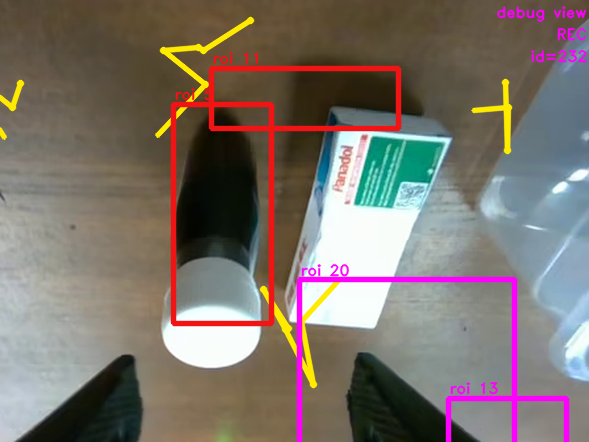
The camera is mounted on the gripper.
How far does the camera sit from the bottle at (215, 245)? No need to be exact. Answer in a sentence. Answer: Seen from the camera, the bottle at (215, 245) lies at a depth of 5 in.
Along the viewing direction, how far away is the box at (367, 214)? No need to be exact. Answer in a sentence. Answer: In this image, the depth of the box at (367, 214) is roughly 8 in.
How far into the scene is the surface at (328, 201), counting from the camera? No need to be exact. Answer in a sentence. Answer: Seen from the camera, the surface at (328, 201) lies at a depth of 8 in.
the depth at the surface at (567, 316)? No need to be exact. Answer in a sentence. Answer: The camera is separated from the surface at (567, 316) by 7 in.
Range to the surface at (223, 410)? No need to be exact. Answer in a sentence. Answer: The camera's distance to the surface at (223, 410) comes out to 13 in.
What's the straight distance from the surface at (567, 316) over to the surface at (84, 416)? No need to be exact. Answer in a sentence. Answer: As the crow flies, the surface at (567, 316) to the surface at (84, 416) is 7 in.
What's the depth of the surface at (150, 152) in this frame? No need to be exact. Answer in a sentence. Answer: Along the camera's viewing axis, the surface at (150, 152) is 8 in out.
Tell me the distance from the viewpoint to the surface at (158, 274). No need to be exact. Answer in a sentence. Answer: The surface at (158, 274) has a depth from the camera of 10 in.
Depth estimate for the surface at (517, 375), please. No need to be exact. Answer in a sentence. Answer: The surface at (517, 375) appears at a camera distance of 13 in.
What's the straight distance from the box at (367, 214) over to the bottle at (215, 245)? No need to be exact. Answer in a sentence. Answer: Going straight from the box at (367, 214) to the bottle at (215, 245) covers 4 in.
